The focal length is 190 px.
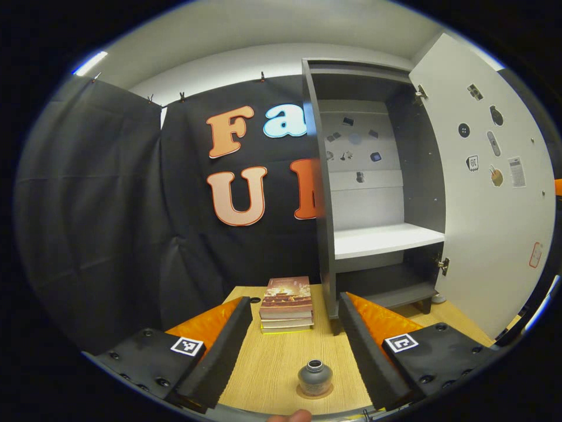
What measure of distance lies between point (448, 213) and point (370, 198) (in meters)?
0.337

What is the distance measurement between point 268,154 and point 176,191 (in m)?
0.552

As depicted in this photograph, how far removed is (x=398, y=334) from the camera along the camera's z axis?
0.220ft

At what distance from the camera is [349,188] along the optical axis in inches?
27.34

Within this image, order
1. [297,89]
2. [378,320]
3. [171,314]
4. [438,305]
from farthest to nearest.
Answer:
[297,89] → [171,314] → [438,305] → [378,320]

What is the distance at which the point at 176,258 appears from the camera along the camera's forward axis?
890mm

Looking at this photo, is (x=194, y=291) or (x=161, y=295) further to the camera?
(x=194, y=291)

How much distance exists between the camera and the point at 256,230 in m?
0.939

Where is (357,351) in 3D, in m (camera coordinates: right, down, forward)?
(0.042, 0.094, 0.073)

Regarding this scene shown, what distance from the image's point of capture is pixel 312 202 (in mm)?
876

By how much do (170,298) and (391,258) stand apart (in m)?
1.103

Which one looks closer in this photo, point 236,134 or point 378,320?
point 378,320

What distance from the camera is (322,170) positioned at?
1.311 ft

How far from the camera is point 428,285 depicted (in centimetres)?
44.0

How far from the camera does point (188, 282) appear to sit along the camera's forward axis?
2.989 feet

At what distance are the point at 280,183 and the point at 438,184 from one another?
68.0cm

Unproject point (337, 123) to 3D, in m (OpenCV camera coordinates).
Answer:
(0.226, -0.413, 0.682)

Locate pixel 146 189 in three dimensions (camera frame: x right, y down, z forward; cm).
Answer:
(-70.1, -13.1, 79.5)

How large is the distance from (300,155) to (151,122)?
941mm

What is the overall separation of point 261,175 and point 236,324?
2.826 feet

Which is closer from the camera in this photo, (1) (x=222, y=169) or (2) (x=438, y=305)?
(2) (x=438, y=305)

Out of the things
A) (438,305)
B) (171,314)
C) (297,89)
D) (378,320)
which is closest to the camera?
(378,320)

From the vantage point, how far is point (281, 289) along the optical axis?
0.665 meters
